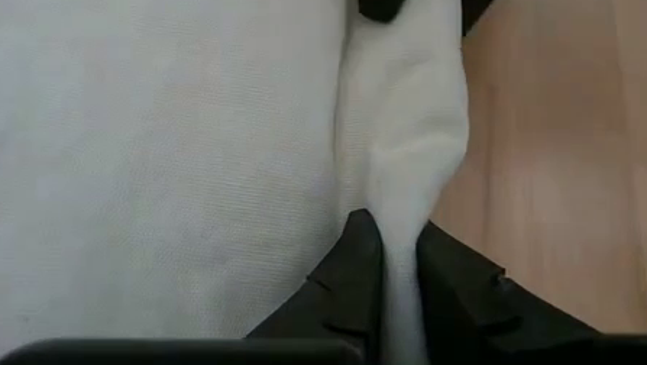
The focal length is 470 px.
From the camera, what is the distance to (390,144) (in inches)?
4.04

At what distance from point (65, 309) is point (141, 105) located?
0.049m

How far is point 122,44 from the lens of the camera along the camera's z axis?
4.70 inches

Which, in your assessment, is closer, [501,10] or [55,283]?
[55,283]

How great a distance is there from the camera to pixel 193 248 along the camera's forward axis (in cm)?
10.9

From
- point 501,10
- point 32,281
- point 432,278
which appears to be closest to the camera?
point 432,278

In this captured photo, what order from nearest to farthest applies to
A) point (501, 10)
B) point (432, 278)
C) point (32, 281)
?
point (432, 278)
point (32, 281)
point (501, 10)

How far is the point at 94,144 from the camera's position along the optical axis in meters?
0.111

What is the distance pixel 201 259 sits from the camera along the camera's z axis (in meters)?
0.109

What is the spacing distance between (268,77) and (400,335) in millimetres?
75

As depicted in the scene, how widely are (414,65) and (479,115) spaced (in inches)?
1.01

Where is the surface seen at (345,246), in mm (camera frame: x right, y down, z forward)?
(4, 12, 86)

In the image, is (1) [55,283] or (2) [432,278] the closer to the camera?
(2) [432,278]

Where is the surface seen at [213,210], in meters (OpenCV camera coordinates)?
(-0.026, 0.007, 0.113)

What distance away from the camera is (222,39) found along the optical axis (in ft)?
0.414

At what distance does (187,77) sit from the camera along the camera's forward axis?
12.1cm

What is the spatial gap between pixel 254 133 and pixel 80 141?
4.0cm

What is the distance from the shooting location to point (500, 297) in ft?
0.217

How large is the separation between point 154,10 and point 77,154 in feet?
0.141

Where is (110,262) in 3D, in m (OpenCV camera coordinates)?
(-0.046, 0.017, 0.104)

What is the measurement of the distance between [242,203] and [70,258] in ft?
0.126

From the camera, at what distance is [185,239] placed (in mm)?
109

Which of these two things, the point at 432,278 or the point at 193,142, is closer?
the point at 432,278
